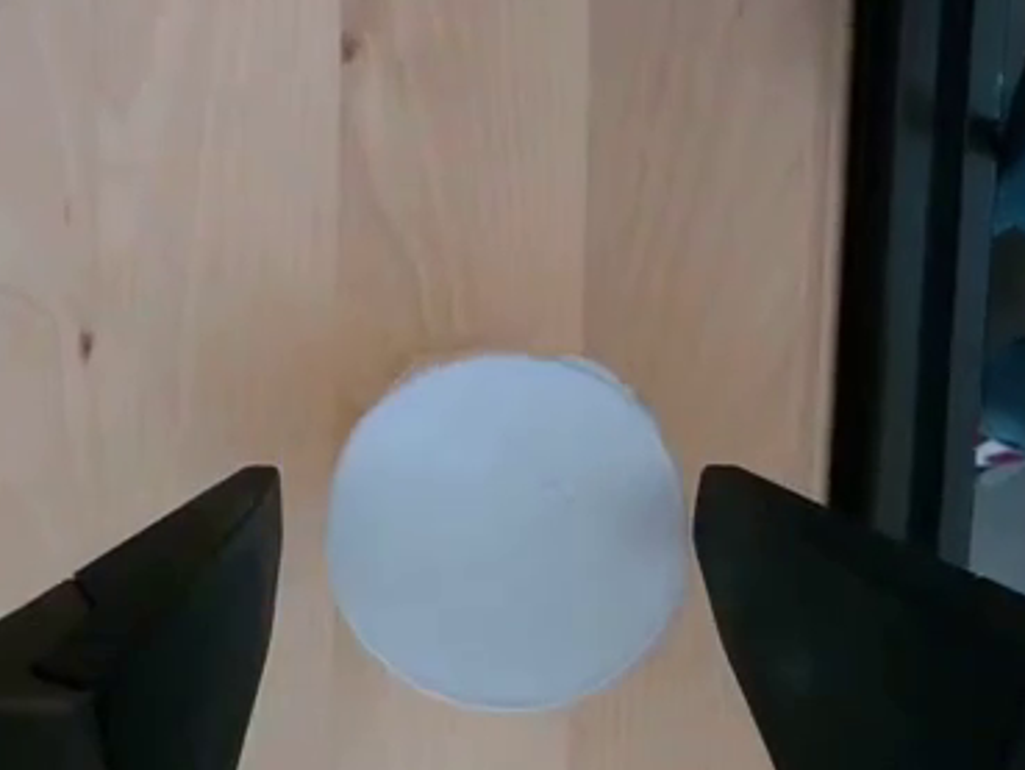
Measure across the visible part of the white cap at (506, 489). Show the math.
True span: about 4.4 cm
Edge pixels: (506, 354), (506, 710)
Apparent span = 710 - 354 = 356 px
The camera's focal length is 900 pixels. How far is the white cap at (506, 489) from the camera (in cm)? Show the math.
Depth = focal length * true span / apparent span = 900 * 4.4 / 356 = 11.1 cm
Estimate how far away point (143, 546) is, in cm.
8.1
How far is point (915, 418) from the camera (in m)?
0.173
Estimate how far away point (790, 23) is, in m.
0.169
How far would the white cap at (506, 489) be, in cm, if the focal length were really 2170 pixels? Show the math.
Depth = focal length * true span / apparent span = 2170 * 4.4 / 356 = 26.8 cm
